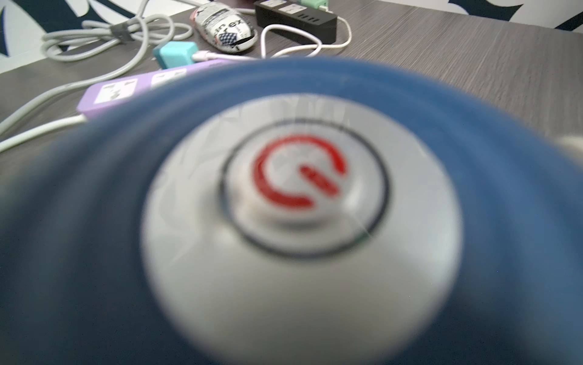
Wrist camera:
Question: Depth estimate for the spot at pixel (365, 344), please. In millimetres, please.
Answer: Roughly 100 mm.

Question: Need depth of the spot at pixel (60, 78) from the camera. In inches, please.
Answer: The depth is 10.9 in.

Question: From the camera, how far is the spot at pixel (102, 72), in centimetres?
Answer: About 28.4 cm.

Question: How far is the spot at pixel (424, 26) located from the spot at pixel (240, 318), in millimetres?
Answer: Best guess: 455 mm.

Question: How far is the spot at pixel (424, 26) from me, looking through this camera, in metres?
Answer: About 0.341 m from the camera.

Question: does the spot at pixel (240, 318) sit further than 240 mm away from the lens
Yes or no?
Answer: No

